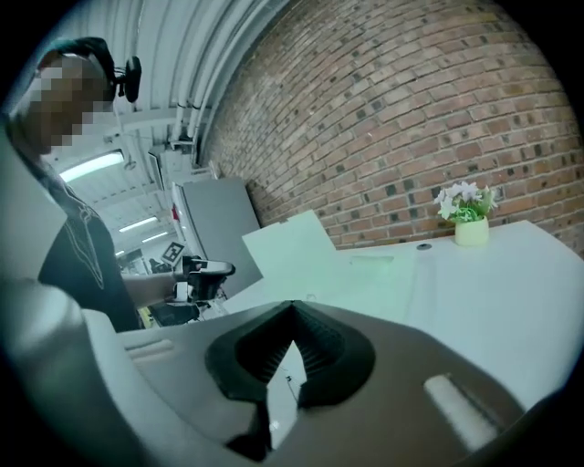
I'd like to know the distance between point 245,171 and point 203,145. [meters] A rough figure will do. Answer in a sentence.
The 3D distance between point 245,171 and point 203,145 comes to 1.42 m.

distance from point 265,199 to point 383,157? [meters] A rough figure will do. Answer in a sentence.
The actual distance between point 265,199 and point 383,157 is close to 0.87 m.

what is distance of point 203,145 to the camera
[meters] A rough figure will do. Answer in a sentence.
In this image, the depth of point 203,145 is roughly 1.76 m.

